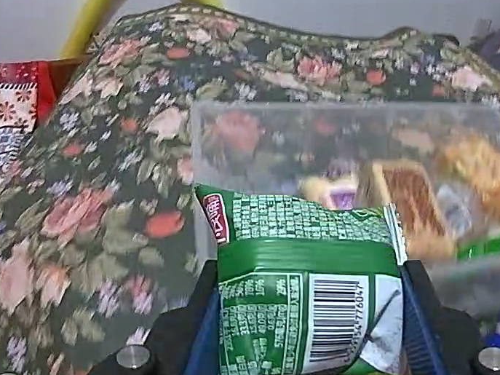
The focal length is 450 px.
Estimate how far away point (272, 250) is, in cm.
10.0
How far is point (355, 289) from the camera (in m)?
0.10
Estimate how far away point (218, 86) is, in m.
0.45
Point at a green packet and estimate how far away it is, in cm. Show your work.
Location: (309, 278)
Opposite edges: (219, 289), (400, 278)
Size in pixels = √((400 − 219)² + (289 − 278)²) = 181 px
Physical size ≈ 4.3 cm
Depth = focal length × physical size / size in pixels = 450 × 4.3 / 181 = 10.7 cm
